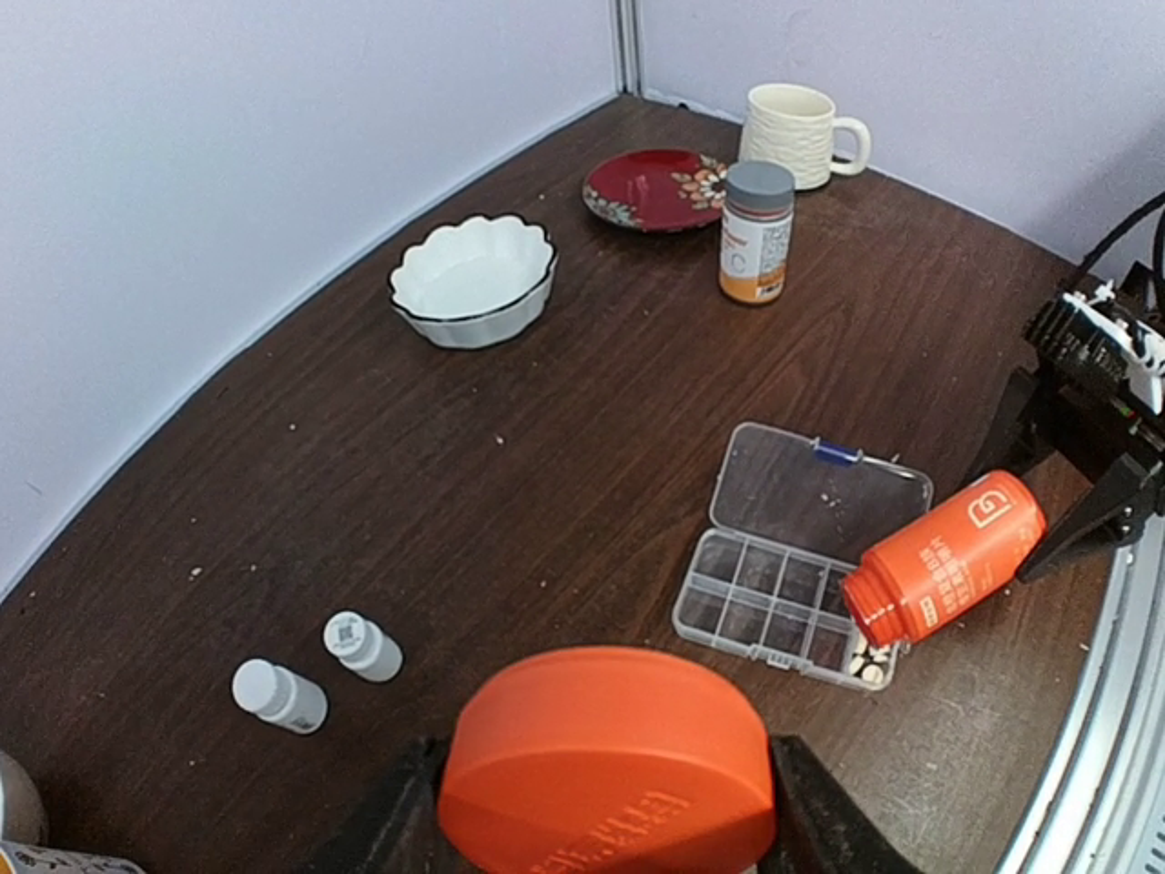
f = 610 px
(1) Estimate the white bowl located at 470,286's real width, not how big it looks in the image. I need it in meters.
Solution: 0.135 m, roughly.
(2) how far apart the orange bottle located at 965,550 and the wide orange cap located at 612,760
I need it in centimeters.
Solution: Estimated: 24.3 cm.
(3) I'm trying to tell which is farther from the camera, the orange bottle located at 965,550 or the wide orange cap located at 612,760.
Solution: The orange bottle sits farther back.
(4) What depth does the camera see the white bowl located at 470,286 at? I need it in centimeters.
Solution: 50.7 cm from the camera.
